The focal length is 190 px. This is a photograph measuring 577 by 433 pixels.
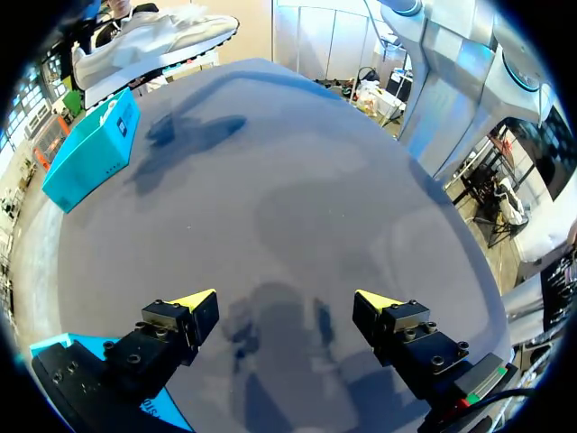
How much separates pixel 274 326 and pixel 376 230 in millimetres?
204

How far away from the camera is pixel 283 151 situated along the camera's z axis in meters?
0.35

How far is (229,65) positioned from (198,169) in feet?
2.63

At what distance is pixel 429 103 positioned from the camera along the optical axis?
0.45 metres

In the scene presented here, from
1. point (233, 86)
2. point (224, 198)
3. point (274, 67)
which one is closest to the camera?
point (224, 198)

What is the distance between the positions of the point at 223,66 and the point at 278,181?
88.9cm

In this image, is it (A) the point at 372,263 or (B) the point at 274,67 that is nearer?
(A) the point at 372,263

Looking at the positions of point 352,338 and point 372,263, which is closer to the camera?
point 352,338

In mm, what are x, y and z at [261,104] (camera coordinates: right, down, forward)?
(-69, -323, 454)

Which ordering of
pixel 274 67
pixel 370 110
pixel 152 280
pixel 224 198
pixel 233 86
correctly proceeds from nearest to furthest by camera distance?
1. pixel 152 280
2. pixel 224 198
3. pixel 233 86
4. pixel 274 67
5. pixel 370 110

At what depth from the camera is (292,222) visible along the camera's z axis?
0.28m

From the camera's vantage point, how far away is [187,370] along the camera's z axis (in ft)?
0.55

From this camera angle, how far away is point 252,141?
368 millimetres

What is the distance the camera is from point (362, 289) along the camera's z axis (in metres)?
0.23

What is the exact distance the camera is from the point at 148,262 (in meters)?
0.24

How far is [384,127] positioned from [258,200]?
2.10 meters

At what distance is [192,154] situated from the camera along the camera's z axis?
1.152 ft

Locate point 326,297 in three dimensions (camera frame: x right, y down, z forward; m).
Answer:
(0.051, 0.098, 0.228)

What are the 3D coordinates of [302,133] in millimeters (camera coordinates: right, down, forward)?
(34, -189, 383)

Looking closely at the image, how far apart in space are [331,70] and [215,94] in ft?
7.72

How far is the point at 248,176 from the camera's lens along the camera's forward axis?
1.051 ft

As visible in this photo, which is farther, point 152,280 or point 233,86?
point 233,86

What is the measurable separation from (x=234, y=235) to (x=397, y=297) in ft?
0.83
